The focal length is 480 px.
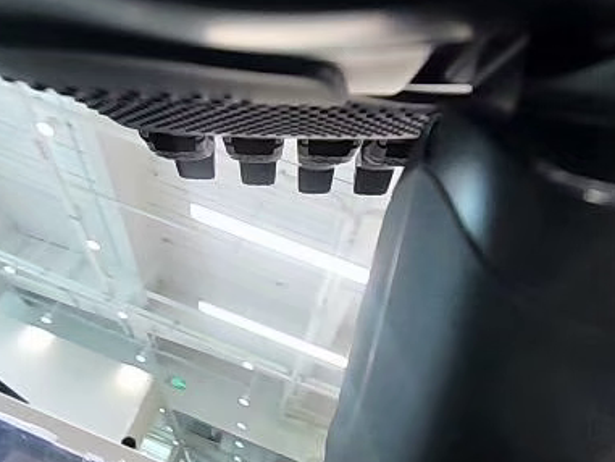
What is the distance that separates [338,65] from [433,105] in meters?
0.02

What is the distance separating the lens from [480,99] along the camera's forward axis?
5.4 cm

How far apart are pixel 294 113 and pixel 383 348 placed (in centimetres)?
3.8

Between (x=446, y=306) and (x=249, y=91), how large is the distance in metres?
0.03

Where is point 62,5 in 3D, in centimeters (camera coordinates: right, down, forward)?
(-2.3, -2.1, 4.3)

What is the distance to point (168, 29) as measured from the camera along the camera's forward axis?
46mm

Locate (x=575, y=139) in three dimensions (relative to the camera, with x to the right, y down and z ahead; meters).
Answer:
(0.026, -0.009, 0.048)

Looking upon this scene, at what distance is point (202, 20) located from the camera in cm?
4.5

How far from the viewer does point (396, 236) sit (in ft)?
0.20

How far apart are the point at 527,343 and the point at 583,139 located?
0.068ft

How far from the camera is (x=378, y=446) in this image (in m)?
0.06

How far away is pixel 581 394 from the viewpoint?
0.05m

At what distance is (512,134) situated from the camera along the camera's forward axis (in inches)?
1.93

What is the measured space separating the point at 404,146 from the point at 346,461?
2.89 inches

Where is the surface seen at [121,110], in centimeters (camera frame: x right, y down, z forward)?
(-3.0, -2.0, 7.7)

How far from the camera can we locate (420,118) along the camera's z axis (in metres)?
0.07

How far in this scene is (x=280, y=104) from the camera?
61 millimetres
